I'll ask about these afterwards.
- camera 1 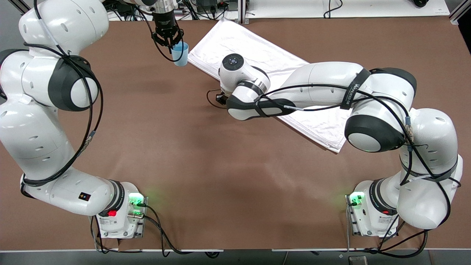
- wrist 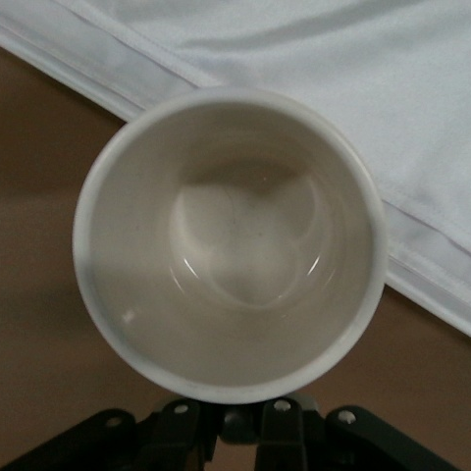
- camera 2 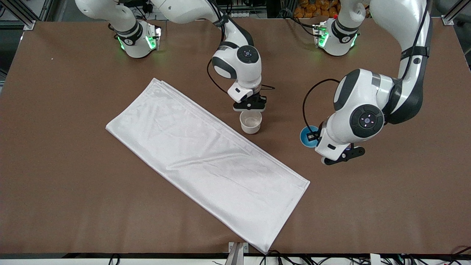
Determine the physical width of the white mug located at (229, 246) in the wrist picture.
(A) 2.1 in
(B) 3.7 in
(B) 3.7 in

